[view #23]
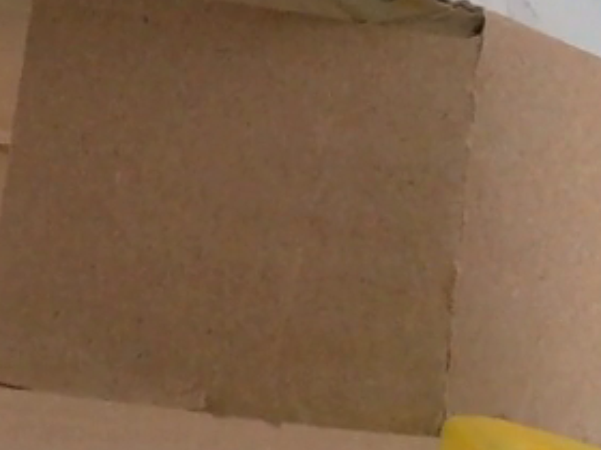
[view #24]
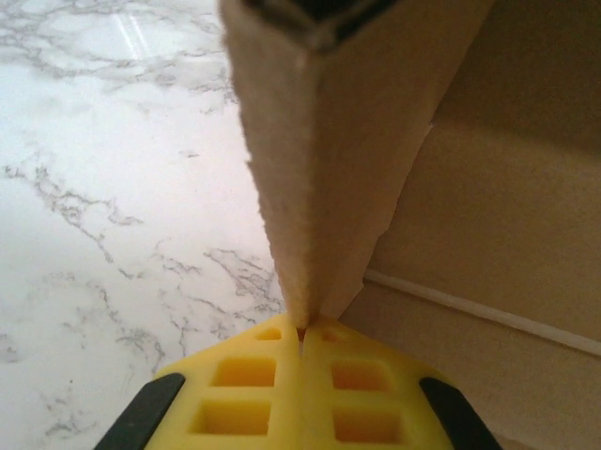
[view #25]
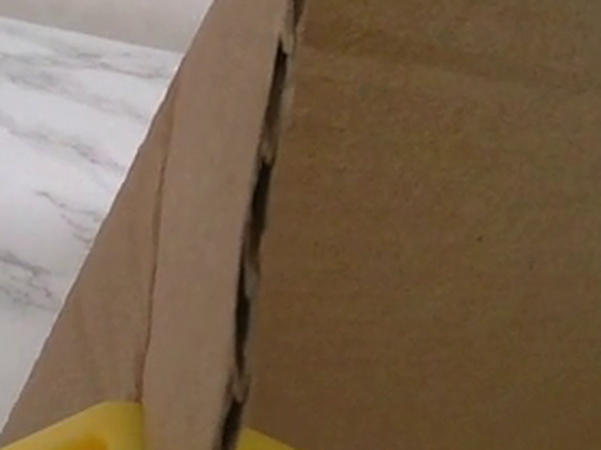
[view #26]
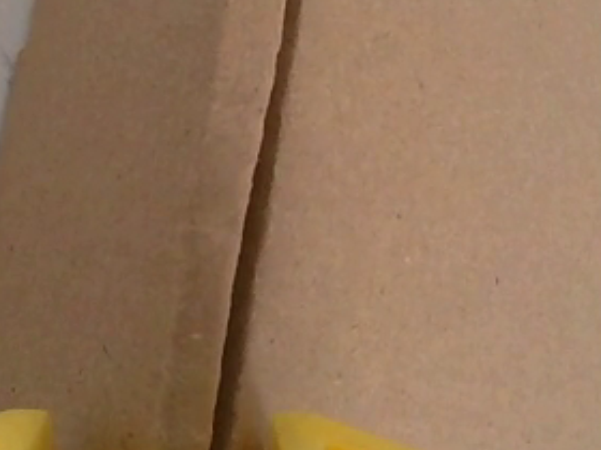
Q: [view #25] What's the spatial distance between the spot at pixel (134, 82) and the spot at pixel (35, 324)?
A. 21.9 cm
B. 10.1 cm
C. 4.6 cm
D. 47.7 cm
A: A
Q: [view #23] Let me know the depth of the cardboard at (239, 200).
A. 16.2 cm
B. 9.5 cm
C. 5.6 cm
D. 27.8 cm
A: B
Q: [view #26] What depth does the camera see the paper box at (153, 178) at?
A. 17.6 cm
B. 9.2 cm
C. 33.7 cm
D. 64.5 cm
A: B
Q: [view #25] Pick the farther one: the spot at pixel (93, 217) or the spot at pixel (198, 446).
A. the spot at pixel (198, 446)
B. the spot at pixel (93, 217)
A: B
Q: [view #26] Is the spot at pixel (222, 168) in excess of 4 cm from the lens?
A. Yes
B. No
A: A
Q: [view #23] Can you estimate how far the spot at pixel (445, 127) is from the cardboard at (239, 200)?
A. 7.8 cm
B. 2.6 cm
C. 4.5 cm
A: B
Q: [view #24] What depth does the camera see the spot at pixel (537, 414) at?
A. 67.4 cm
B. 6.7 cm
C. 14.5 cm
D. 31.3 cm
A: C
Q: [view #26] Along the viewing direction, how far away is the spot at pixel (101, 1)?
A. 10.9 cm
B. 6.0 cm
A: A
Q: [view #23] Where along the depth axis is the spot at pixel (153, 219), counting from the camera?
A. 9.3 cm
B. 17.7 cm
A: A
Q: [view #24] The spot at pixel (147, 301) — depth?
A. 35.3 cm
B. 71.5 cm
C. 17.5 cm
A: C
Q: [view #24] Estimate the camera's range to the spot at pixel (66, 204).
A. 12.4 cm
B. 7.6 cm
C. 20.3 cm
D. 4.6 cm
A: C
